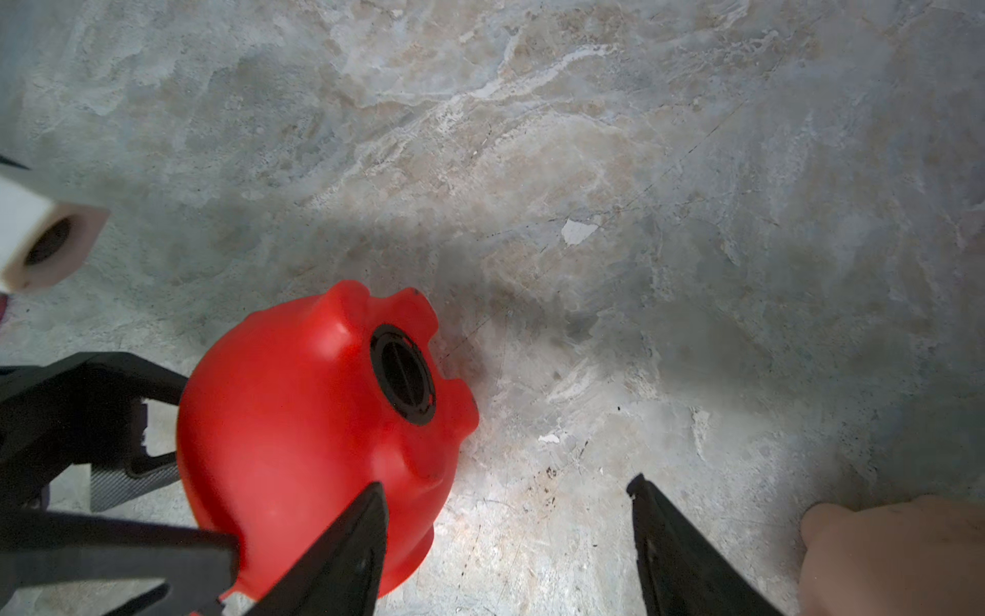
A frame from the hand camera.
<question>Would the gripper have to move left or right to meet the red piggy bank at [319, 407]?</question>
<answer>Left</answer>
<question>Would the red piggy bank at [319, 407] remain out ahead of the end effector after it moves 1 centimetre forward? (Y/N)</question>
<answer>Y</answer>
